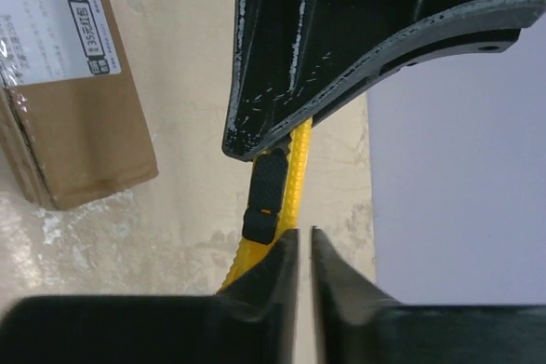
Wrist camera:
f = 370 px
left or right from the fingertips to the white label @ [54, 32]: left
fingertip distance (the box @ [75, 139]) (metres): 0.158
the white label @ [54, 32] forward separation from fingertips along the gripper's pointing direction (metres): 0.114
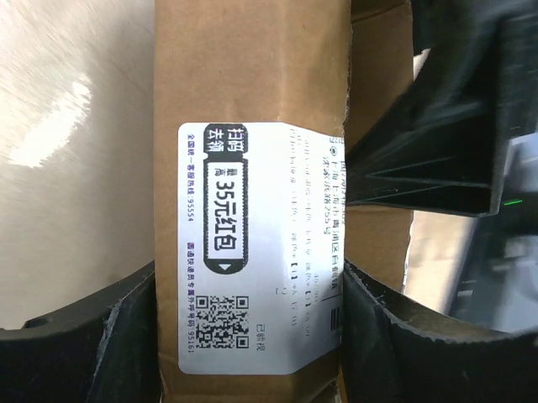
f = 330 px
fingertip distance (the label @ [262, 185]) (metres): 0.067
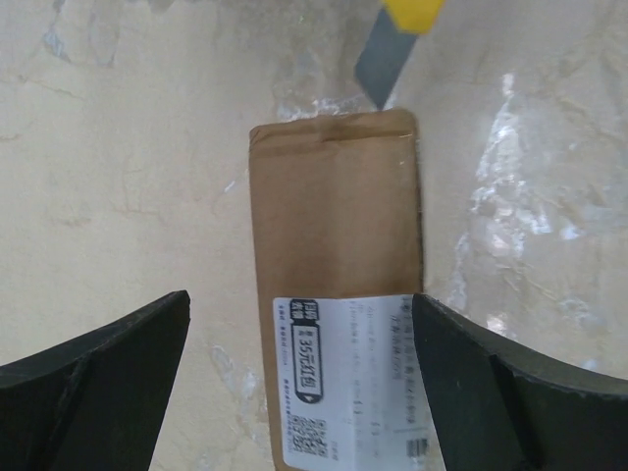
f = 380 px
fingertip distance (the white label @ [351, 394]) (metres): 0.045
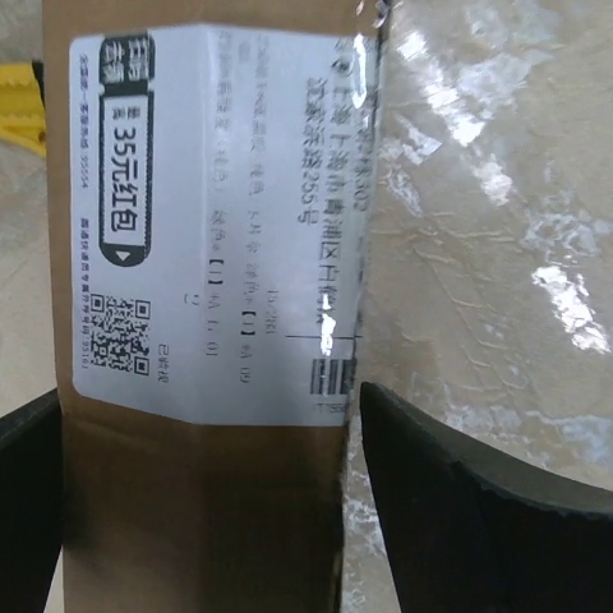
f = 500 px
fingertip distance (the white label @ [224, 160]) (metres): 0.081
